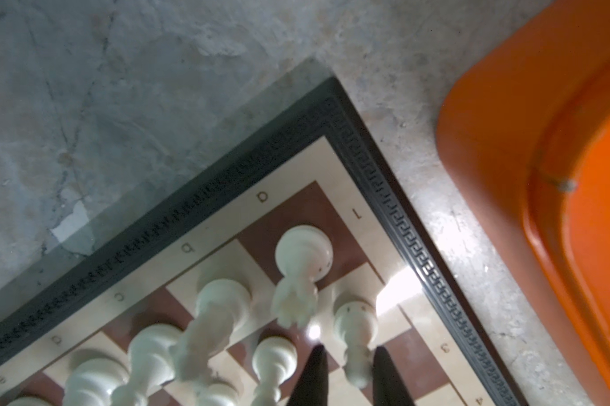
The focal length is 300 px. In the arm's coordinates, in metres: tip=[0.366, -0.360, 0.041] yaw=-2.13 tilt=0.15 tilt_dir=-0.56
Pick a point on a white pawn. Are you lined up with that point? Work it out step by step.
White pawn: pixel (276, 355)
Going straight down, the gripper lands at: (346, 362)
Error right in the picture ≈ -0.024 m
Error up in the picture ≈ -0.007 m, after correcting for the viewing angle (in raw pixels, the point is above the landing spot)
Picture right, in the arm's axes = (cos(yaw), sin(yaw)) = (cos(-2.13), sin(-2.13)) = (-0.531, -0.848)
Picture up, in the arm's axes = (-sin(yaw), cos(yaw)) = (0.848, -0.531)
Move = error right × picture right + error up × picture up = -0.024 × (-0.531, -0.848) + (-0.007) × (0.848, -0.531) = (0.007, 0.024) m
New position = tip + move = (0.366, -0.360) + (0.007, 0.024) = (0.373, -0.336) m
Distance to move = √(0.007² + 0.024²) = 0.025 m
Lined up (within 0.02 m)? 0.025 ≥ 0.02, so no
